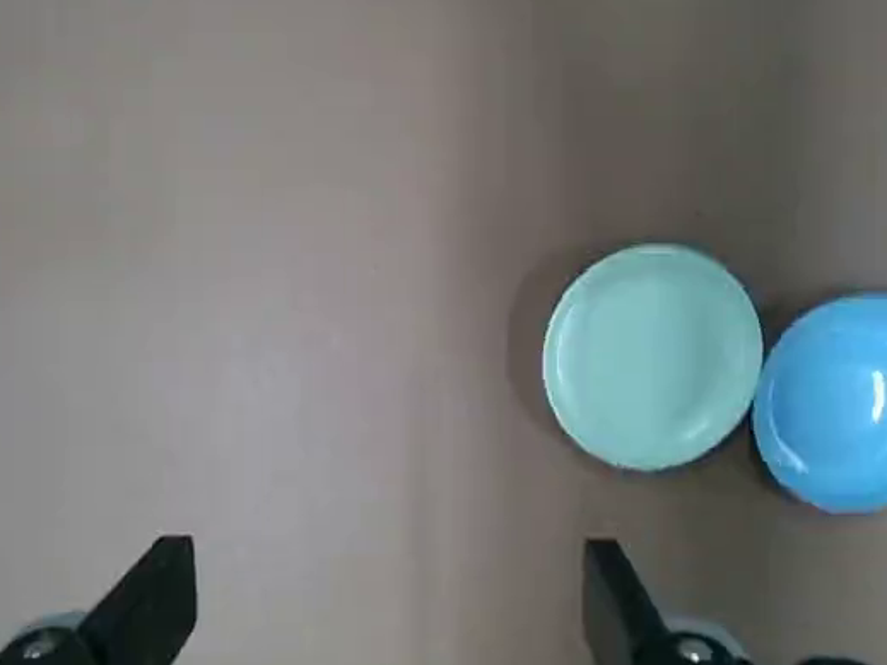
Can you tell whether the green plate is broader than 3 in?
yes
